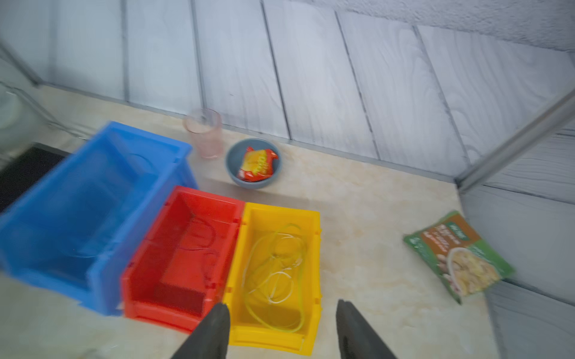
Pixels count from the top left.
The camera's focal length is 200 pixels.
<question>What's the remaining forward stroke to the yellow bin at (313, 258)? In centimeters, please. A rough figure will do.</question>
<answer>15 centimeters in the pointing direction.</answer>
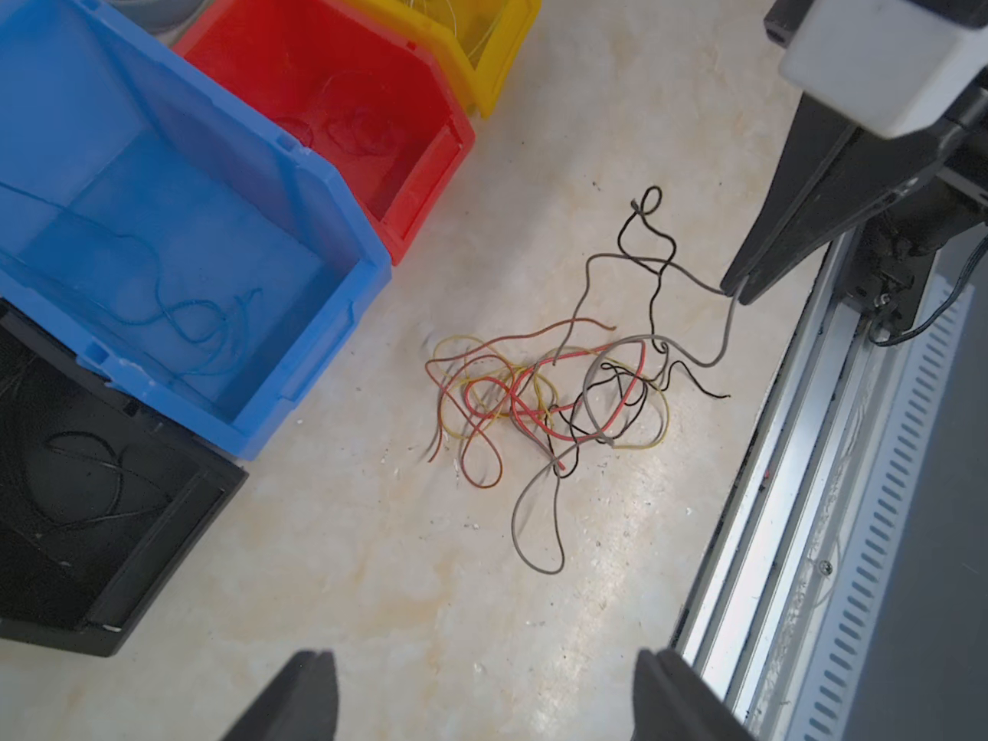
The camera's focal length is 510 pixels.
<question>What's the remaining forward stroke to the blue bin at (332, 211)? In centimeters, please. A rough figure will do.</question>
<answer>25 centimeters in the pointing direction.</answer>
